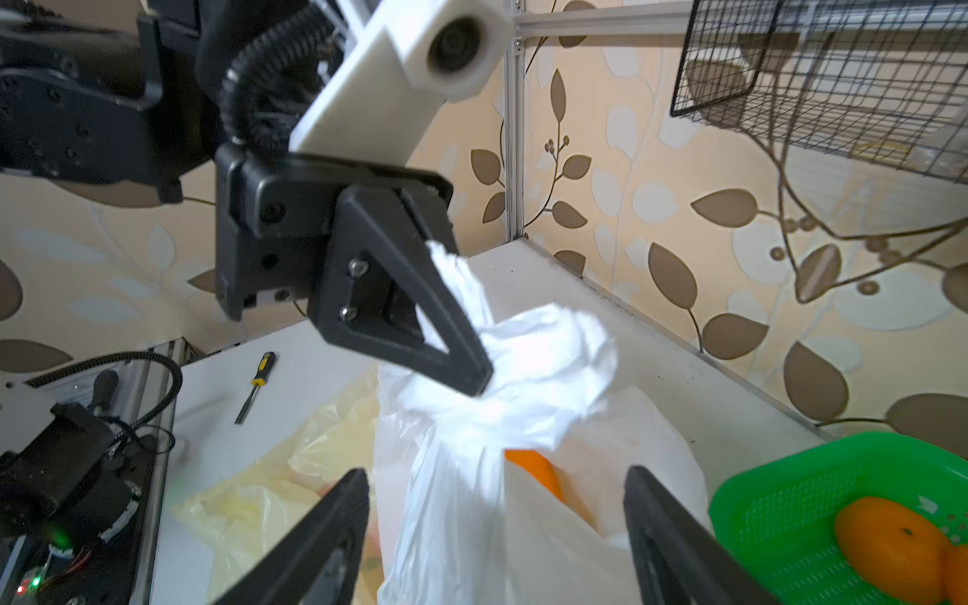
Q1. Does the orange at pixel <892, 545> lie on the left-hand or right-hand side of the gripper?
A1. Right.

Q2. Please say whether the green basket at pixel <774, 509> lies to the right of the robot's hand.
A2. Yes.

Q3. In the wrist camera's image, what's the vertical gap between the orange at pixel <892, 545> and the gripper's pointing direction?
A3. 223 millimeters down.

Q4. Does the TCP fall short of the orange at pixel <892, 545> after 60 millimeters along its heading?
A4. Yes.

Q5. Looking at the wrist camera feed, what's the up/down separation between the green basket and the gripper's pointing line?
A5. 219 millimeters down.

